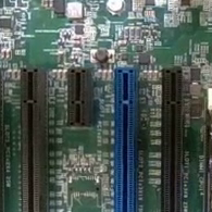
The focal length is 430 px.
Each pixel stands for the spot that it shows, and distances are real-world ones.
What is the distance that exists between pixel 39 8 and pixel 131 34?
0.140 ft

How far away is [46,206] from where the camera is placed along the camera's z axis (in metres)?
0.20

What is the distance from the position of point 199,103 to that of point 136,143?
0.110 feet

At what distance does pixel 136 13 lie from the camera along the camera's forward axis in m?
0.20

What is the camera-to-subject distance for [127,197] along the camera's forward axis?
0.18 m

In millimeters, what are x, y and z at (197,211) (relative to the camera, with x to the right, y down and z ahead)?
(41, 47, 186)

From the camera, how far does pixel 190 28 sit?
0.641 feet

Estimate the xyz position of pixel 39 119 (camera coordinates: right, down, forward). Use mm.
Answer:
(-28, 6, 194)

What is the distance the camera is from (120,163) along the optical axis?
186 mm

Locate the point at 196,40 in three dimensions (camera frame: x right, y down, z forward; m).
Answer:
(0.041, -0.029, 0.194)

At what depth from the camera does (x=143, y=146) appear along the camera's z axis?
0.19 meters

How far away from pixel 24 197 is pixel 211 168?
8.3 cm

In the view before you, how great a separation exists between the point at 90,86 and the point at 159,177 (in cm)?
5.1

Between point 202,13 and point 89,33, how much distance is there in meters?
0.05

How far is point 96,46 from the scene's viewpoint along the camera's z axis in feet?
0.66

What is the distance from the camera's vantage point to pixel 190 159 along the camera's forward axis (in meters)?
0.19

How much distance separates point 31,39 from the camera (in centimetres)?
20.6

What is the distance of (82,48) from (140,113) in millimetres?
39
